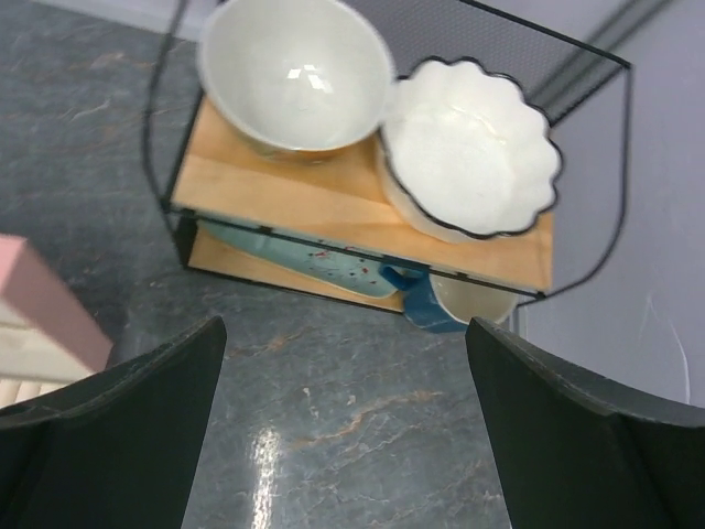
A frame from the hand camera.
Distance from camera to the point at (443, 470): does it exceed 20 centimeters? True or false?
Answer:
true
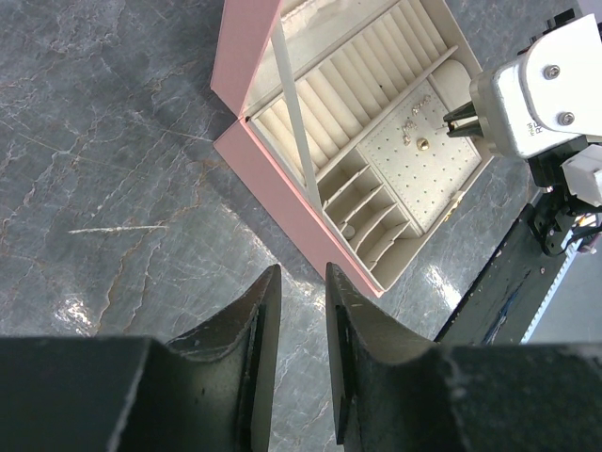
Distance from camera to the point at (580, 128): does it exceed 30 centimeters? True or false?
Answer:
false
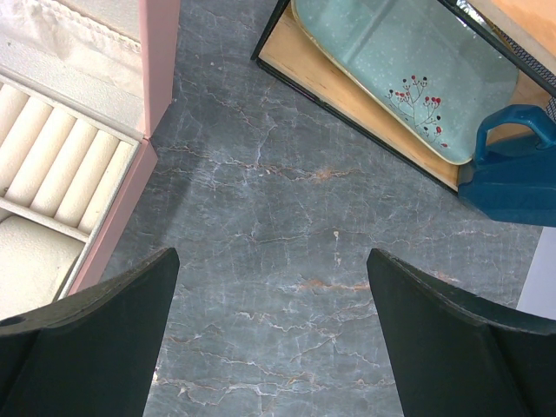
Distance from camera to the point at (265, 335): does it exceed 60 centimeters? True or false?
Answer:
false
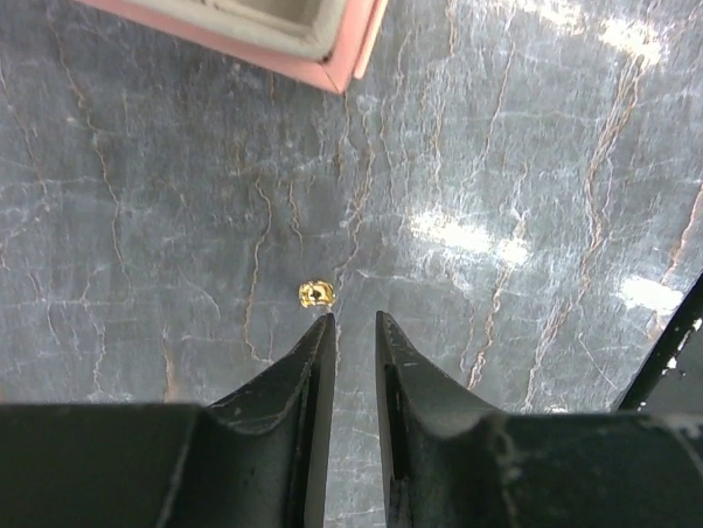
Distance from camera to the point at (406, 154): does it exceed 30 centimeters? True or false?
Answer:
false
